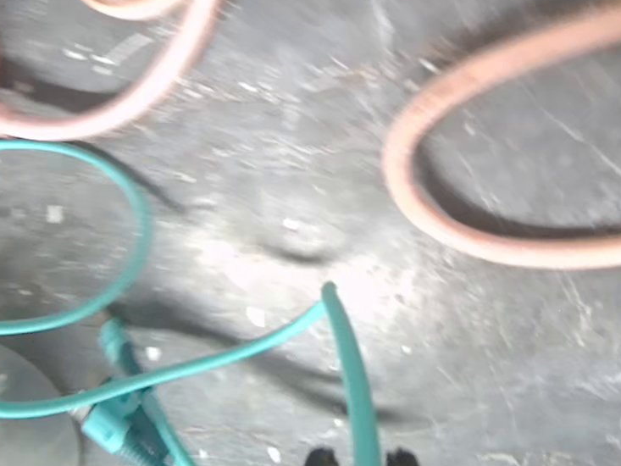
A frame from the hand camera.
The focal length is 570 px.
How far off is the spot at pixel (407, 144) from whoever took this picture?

around 0.155 m

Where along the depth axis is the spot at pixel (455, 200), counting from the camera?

around 0.169 m

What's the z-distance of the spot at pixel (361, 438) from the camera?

around 0.100 m

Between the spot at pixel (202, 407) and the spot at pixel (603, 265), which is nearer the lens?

the spot at pixel (603, 265)

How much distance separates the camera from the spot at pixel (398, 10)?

around 0.152 m

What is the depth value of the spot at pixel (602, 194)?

around 0.152 m

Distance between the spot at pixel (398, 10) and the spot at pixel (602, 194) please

around 0.075 m

